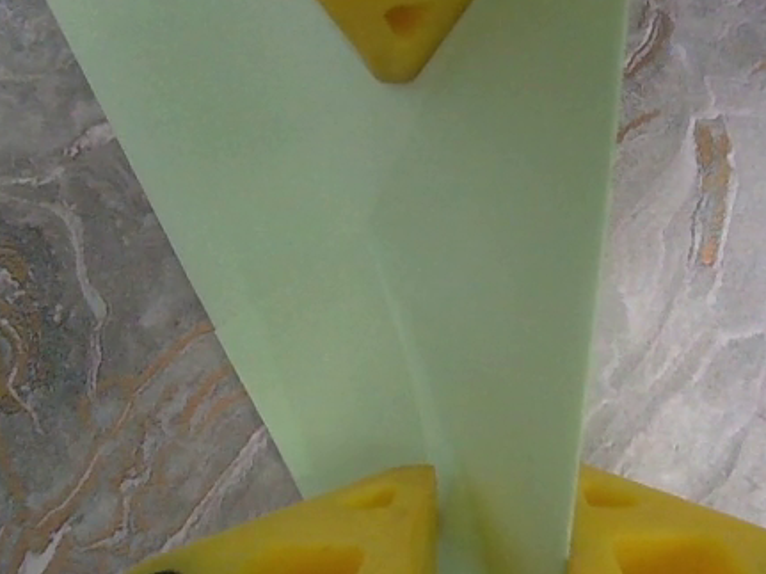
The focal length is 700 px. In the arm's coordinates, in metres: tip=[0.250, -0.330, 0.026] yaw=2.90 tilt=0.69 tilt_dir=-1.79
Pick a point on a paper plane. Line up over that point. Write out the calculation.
Paper plane: pixel (434, 223)
Spot straight below the gripper: (486, 503)
Offset right in the picture: about -0.007 m
Offset up in the picture: about 0.036 m
Picture right, in the arm's axes = (cos(yaw), sin(yaw)) = (cos(2.90), sin(2.90)) = (-0.971, 0.239)
Picture up, in the arm's axes = (-sin(yaw), cos(yaw)) = (-0.239, -0.971)
Move = offset right * picture right + offset up * picture up = -0.007 * (-0.971, 0.239) + 0.036 * (-0.239, -0.971) = (-0.002, -0.037) m
Target = tip + move = (0.250, -0.330) + (-0.002, -0.037) = (0.248, -0.367) m
Length of the move = sqrt((-0.002)^2 + (-0.037)^2) = 0.037 m
Lined up already (within 0.02 m)? 0.037 >= 0.02, so no
